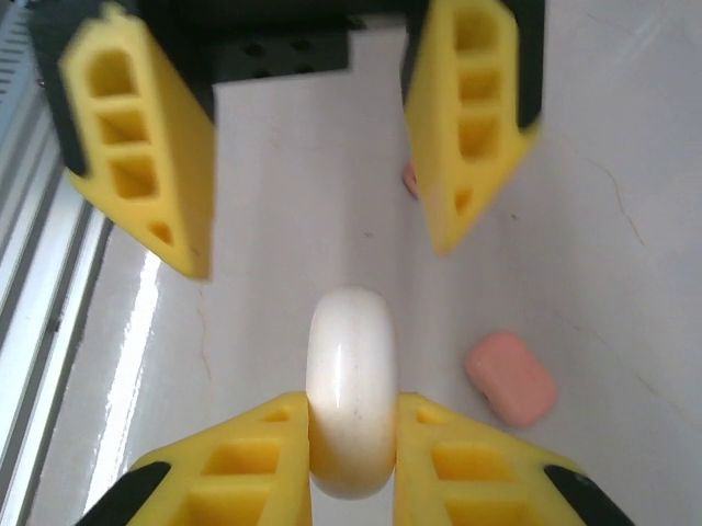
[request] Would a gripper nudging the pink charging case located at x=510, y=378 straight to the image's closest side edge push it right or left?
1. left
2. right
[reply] 2. right
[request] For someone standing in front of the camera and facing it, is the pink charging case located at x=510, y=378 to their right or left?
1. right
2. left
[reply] 2. left
